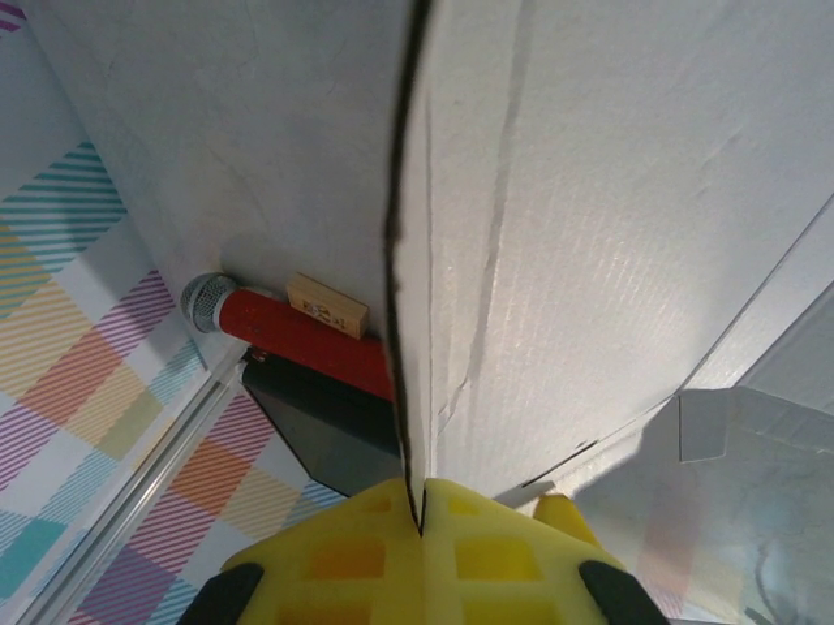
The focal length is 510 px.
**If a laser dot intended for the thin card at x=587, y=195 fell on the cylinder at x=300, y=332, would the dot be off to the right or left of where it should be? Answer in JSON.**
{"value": "left"}

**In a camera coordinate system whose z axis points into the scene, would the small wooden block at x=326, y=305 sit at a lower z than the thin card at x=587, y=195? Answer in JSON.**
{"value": "no"}

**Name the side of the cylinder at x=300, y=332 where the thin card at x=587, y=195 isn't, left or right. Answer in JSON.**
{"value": "left"}

